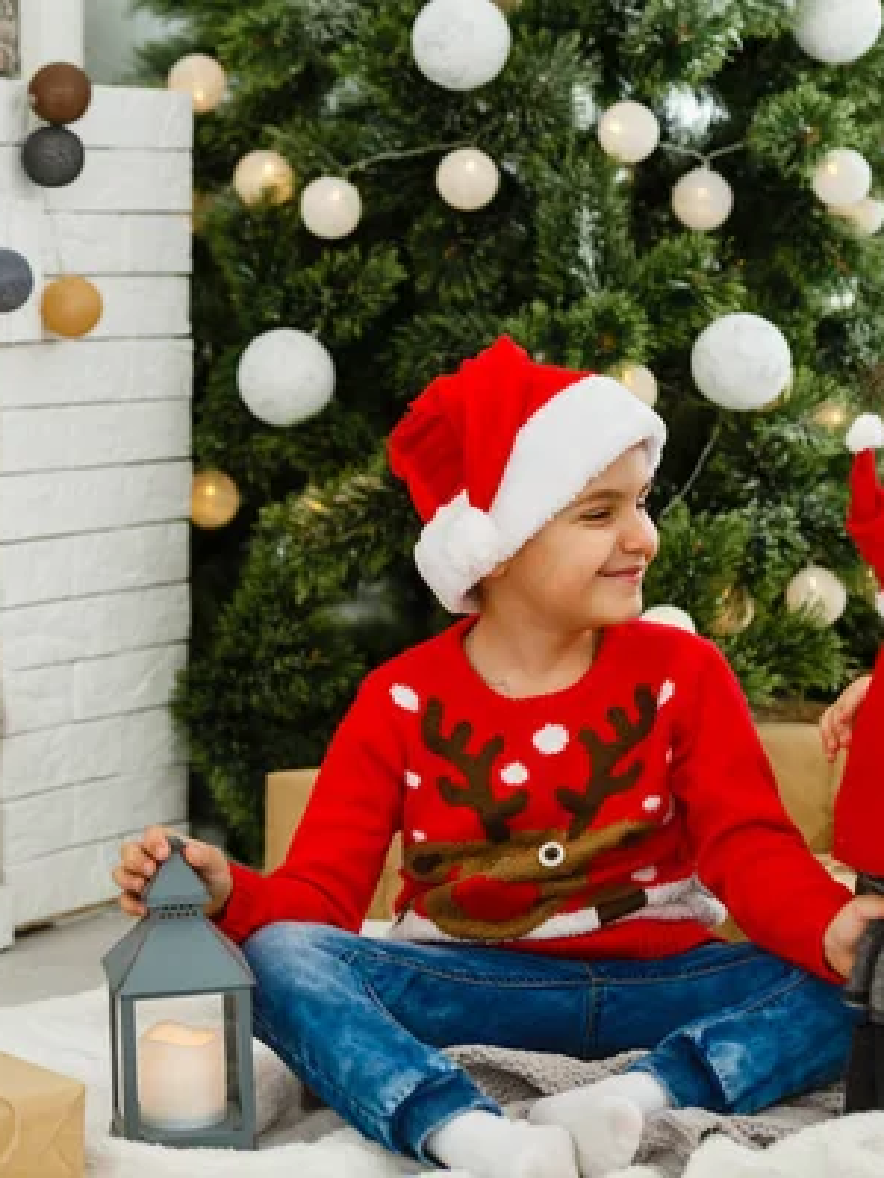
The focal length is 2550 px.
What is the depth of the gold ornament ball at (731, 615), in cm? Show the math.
Edges: (733, 587), (733, 636)
Real size ≈ 5.4 cm
Apparent size = 636 − 587 = 49 px
Distance = focal length × real size ÷ apparent size = 2550 × 5.4 ÷ 49 = 281.0 cm
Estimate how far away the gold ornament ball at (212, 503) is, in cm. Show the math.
Edges: (211, 468), (211, 530)
Real size ≈ 7.3 cm
Apparent size = 530 − 468 = 62 px
Distance = focal length × real size ÷ apparent size = 2550 × 7.3 ÷ 62 = 300.2 cm
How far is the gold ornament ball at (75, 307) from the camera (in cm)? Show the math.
Edges: (39, 307), (104, 307)
Real size ≈ 7.0 cm
Apparent size = 104 − 39 = 65 px
Distance = focal length × real size ÷ apparent size = 2550 × 7.0 ÷ 65 = 274.6 cm
